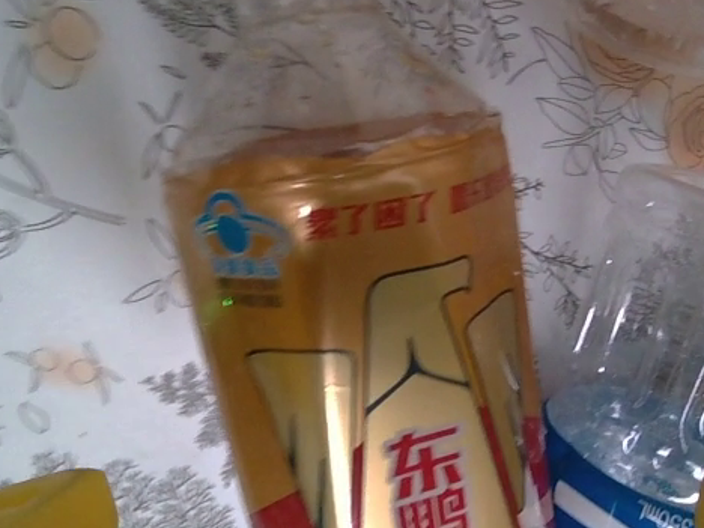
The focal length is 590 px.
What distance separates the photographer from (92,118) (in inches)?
5.31

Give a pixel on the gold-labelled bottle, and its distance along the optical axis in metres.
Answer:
(360, 370), 0.092 metres

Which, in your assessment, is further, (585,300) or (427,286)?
(585,300)

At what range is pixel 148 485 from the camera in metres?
0.164

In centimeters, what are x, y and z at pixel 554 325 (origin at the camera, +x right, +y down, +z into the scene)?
(6.2, 1.9, 17.4)

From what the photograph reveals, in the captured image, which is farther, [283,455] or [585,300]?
[585,300]

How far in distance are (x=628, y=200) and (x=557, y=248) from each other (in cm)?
2.6

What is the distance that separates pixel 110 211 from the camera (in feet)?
0.464

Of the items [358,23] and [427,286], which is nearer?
[427,286]

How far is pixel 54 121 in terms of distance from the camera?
5.27 inches

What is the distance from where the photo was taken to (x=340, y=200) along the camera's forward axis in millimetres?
87

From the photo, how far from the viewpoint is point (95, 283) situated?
14.6 centimetres

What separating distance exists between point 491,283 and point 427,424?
2.6 centimetres

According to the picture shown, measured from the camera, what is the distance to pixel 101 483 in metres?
0.094

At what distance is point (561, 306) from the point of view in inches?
6.80

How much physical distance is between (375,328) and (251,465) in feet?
0.123

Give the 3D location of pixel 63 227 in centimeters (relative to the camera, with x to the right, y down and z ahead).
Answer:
(-6.7, -0.8, 14.1)

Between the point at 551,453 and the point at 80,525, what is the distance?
112 mm
